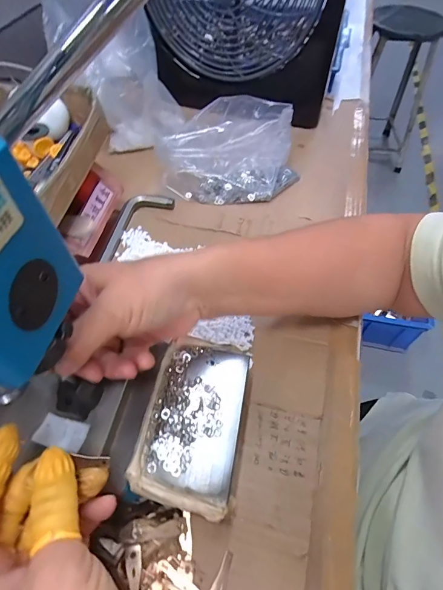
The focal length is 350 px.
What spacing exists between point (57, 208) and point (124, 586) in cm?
29.3

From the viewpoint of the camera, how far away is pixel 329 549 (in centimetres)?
25.2

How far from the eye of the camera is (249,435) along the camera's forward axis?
11.40 inches

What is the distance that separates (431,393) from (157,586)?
42.12 inches

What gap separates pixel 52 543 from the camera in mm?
150

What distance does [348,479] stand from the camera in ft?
0.903

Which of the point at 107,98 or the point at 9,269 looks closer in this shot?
the point at 9,269

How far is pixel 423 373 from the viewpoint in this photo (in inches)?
41.35

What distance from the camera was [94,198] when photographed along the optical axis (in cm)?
38.9

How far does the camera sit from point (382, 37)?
4.109 ft

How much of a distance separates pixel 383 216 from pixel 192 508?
26.5cm

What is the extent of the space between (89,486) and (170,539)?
98 mm

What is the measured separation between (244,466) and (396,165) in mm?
1722

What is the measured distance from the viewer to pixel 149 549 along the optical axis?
0.240 m

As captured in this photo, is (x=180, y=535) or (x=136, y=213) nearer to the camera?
(x=180, y=535)

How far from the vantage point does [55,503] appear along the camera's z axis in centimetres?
16.3

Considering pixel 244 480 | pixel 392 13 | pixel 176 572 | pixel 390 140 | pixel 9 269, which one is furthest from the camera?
pixel 390 140

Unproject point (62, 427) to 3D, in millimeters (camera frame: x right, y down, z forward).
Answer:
(-109, 91, 242)

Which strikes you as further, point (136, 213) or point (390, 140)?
point (390, 140)

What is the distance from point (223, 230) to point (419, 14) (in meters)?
1.394

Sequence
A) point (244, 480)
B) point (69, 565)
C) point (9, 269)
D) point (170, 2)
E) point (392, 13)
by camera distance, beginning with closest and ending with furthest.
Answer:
1. point (9, 269)
2. point (69, 565)
3. point (244, 480)
4. point (170, 2)
5. point (392, 13)

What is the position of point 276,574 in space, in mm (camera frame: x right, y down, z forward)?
(37, 188, 235)

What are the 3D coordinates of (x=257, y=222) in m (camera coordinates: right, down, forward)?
(0.044, -0.089, 0.431)
